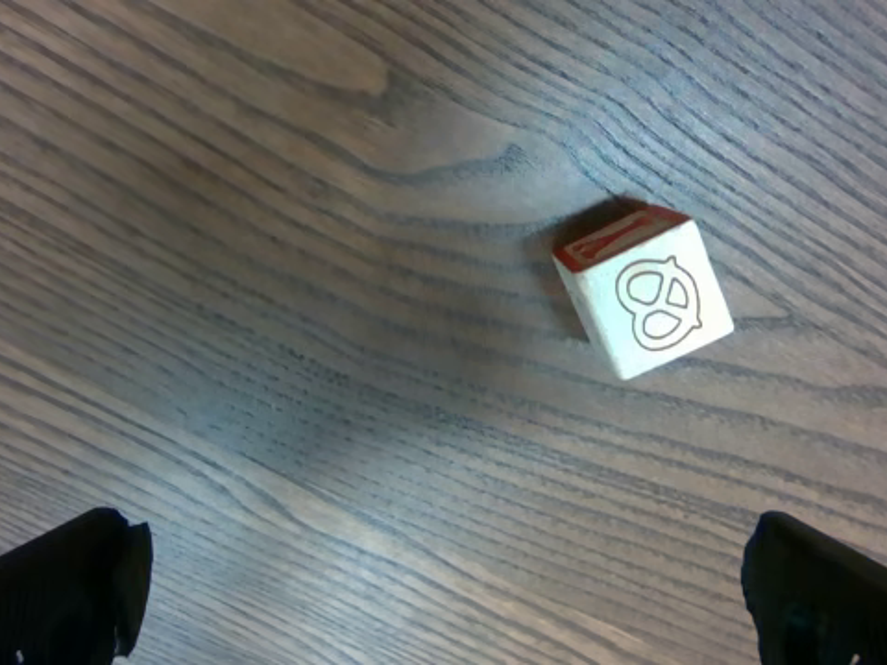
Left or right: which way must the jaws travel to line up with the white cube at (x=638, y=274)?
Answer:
right
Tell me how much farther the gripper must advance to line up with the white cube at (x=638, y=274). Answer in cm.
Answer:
6
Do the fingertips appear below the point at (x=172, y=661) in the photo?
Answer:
no
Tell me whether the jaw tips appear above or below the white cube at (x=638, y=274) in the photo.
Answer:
below
